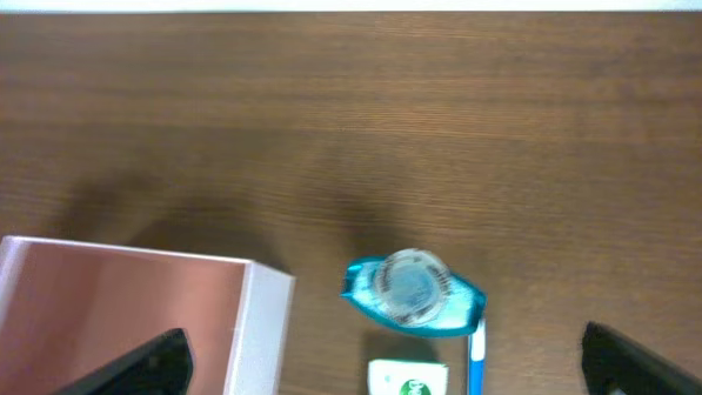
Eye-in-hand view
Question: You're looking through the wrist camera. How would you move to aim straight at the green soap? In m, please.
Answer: You'd go 0.026 m to the right and 0.163 m down.

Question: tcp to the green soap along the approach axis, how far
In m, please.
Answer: Roughly 0.132 m.

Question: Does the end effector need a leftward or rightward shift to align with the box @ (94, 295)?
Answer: Going by the photo, left.

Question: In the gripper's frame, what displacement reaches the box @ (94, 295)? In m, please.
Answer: In the gripper's frame, the offset from the fingertips to the box @ (94, 295) is 0.266 m to the left, 0.153 m down and 0.221 m forward.

